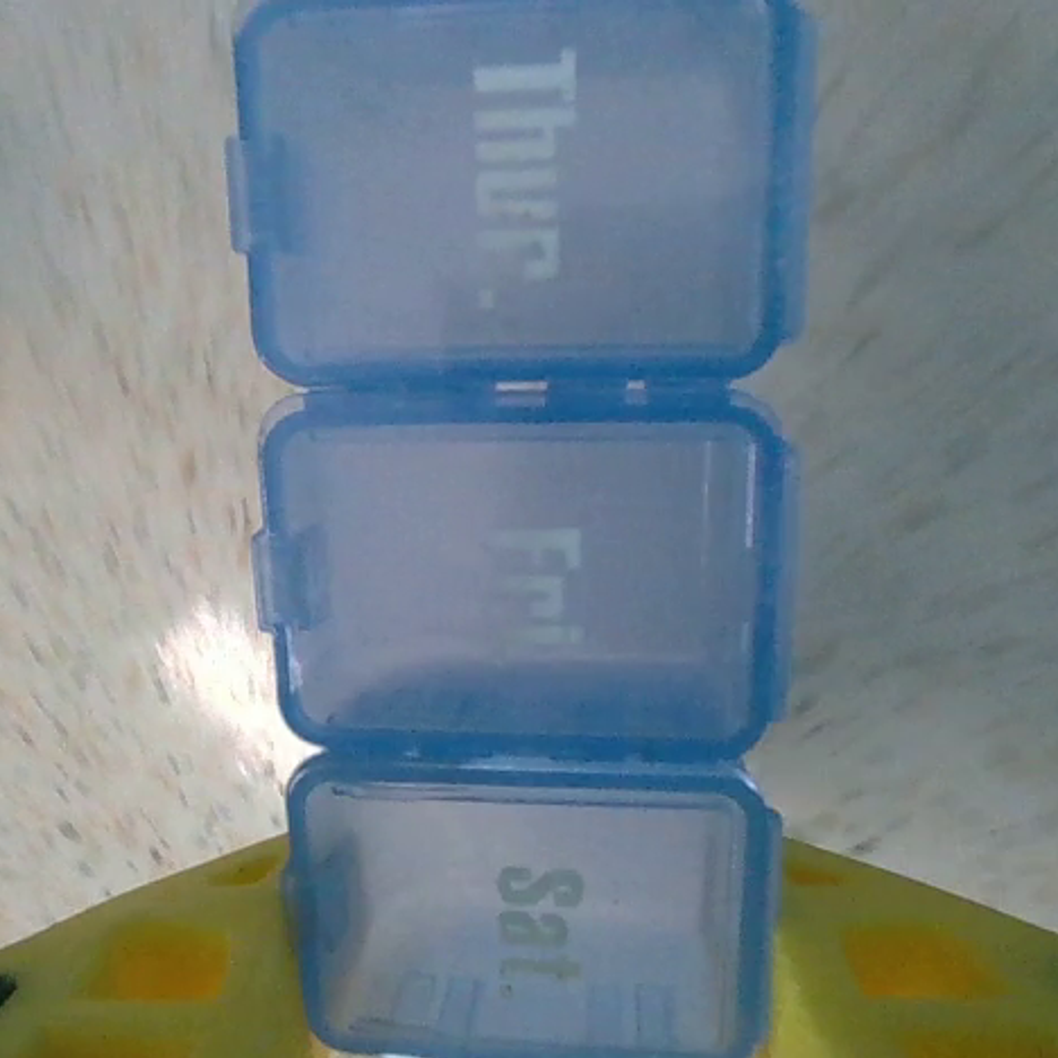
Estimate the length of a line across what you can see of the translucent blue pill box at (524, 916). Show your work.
Physical size ≈ 3.9 cm
Edges: (293, 908), (772, 925)
Size in the image = √((772 - 293)² + (925 - 908)²) = 479 px
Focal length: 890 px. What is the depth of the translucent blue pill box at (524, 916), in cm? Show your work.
Depth = focal length × physical size / size in the image = 890 × 3.9 / 479 = 7.2 cm
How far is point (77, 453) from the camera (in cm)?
16.9
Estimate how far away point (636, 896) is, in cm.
6.9
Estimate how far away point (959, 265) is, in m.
0.129
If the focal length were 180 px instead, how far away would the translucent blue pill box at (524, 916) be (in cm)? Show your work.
Depth = focal length × physical size / size in the image = 180 × 3.9 / 479 = 1.5 cm
